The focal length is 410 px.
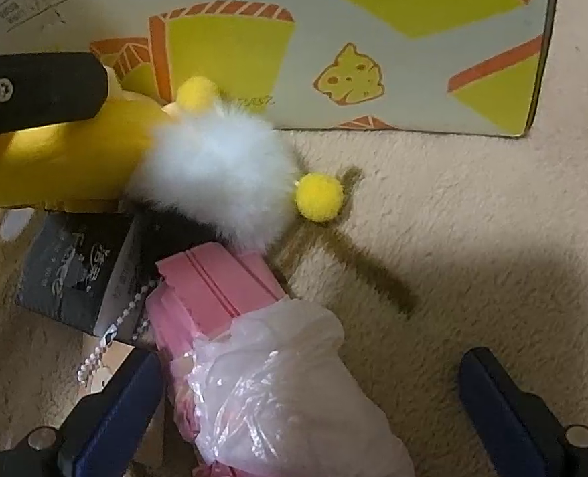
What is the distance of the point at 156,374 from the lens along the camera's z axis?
0.11 meters

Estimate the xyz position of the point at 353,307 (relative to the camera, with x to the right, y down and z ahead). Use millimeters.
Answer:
(18, 21, 126)

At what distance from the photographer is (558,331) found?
0.10 m

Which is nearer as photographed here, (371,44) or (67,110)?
(67,110)

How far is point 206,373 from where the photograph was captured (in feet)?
0.34

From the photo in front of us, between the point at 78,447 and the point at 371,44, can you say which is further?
the point at 371,44

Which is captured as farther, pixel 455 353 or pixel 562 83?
pixel 562 83

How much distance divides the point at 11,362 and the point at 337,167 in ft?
0.56

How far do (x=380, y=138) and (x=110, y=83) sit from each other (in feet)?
0.32

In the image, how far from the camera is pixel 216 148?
0.12m

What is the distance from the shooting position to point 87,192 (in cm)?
12.8

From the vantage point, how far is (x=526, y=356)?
10.2 cm

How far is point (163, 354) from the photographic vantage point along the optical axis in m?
0.12

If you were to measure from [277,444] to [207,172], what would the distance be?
0.08m

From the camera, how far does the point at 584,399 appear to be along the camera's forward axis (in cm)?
9.0

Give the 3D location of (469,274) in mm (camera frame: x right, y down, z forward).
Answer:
(54, 11, 119)

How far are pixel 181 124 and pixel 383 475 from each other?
11.7 centimetres
